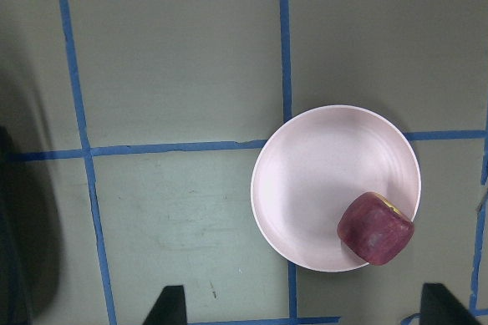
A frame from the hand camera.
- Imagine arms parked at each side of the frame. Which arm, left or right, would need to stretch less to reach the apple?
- right
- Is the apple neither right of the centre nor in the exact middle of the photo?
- no
